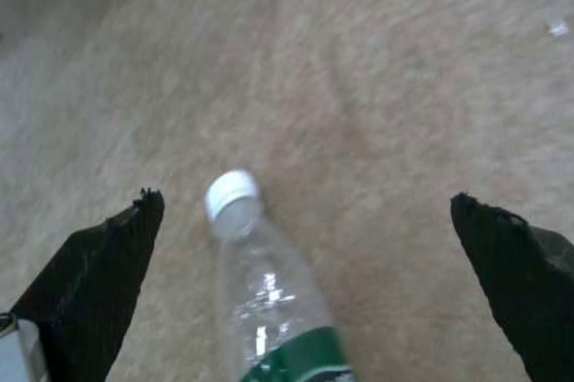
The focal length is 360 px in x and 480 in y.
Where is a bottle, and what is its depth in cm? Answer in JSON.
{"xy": [291, 372], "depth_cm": 15.4}
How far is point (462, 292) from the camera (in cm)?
21.1
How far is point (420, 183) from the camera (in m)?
0.236
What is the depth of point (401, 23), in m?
0.280
